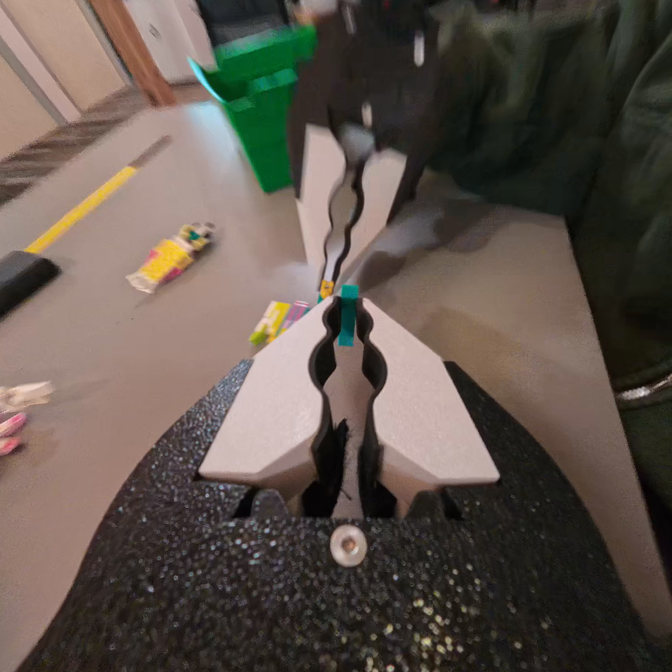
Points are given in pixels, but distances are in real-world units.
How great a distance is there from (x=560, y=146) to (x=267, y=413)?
31.3 centimetres

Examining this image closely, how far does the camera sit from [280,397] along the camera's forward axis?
83 mm

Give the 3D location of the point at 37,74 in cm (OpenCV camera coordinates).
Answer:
(-292.5, -256.6, 307.1)

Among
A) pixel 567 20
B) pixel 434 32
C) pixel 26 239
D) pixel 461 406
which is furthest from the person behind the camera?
pixel 26 239

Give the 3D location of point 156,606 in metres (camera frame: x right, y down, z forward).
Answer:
(-0.025, 0.038, 0.044)

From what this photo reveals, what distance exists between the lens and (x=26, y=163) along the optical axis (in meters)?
2.791

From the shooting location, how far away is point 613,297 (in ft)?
0.728

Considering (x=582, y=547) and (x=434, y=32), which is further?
(x=434, y=32)

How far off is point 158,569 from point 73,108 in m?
5.036

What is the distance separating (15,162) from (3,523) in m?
4.160

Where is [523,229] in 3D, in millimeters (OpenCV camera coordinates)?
(166, -94, 266)

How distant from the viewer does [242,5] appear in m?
1.565

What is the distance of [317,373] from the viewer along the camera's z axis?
10.0 centimetres

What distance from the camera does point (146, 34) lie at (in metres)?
3.340

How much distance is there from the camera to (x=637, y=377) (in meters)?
0.195

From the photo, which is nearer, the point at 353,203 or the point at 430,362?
the point at 430,362

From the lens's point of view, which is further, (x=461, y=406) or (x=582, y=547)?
(x=461, y=406)

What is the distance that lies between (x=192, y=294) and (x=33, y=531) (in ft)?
0.631

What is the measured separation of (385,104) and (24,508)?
0.329 meters

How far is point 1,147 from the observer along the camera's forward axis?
9.669 feet

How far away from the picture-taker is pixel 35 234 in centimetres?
41.9

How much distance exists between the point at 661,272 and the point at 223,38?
2.366 meters

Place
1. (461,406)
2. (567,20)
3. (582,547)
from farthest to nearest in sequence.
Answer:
(567,20) > (461,406) > (582,547)
